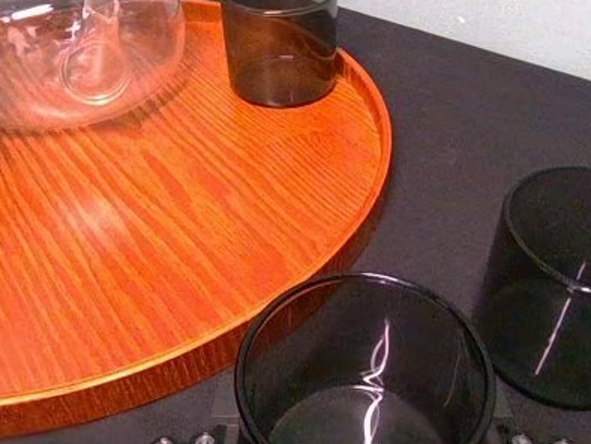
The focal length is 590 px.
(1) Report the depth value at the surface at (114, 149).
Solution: 0.322 m.
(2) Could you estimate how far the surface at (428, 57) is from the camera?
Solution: 0.400 m.
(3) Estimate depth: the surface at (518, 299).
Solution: 0.187 m.
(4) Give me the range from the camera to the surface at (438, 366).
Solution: 0.179 m.
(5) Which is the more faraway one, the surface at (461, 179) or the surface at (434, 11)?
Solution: The surface at (434, 11).
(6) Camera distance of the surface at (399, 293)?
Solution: 0.181 m.
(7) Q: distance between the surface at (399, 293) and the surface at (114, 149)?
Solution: 0.200 m.
